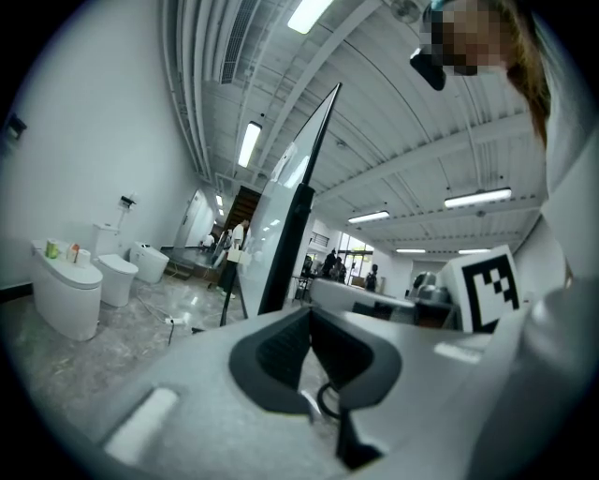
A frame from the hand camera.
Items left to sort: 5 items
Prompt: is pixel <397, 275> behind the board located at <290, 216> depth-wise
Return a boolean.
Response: true

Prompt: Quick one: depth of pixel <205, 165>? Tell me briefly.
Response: Pixel <205, 165> lies at roughly 2.74m from the camera.

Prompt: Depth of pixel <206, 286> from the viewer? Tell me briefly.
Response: The depth at pixel <206, 286> is 2.43m.

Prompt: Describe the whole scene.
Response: A wide fisheye view shows a large indoor room with a white ceiling, strip lights and a shiny grey floor. Black gripper jaws are in the foreground, with a large panel on a stand behind them and white toilets along the left wall. Several people are in the background, and a person with a blurred face is close by at the upper right.

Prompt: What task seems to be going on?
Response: Unclear; the gripper looks empty, perhaps being set up.

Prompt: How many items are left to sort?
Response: There are 5 items left to sort.

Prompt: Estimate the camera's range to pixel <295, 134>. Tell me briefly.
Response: Looking through the camera, pixel <295, 134> is about 1.81m away.

